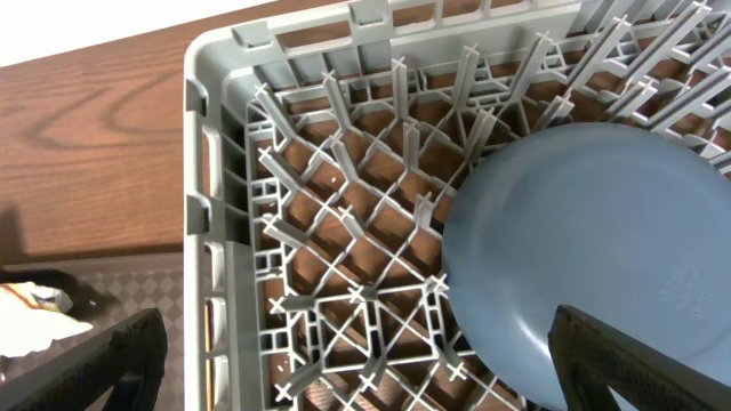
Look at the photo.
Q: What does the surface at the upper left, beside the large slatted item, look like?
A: Brown wood with visible grain.
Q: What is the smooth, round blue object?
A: A blue plate.
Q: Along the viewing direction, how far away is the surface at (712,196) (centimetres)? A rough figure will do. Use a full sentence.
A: The distance from the camera to the surface at (712,196) is 21 cm.
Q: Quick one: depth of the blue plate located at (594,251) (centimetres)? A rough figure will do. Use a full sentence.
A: The camera sees the blue plate located at (594,251) at a depth of 21 cm.
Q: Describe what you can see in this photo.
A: A grey plastic dish rack with rows of upright prongs fills most of the view, and a blue plate rests in it on the right. The rack stands on a brown wood-look surface, with a white item on a grey patterned area at the lower left. Two dark gripper fingers reach in from the bottom corners.
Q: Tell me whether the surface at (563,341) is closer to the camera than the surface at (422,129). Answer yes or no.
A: yes
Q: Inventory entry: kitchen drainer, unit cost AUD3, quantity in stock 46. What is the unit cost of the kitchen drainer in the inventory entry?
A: The unit cost of the kitchen drainer is AUD3.
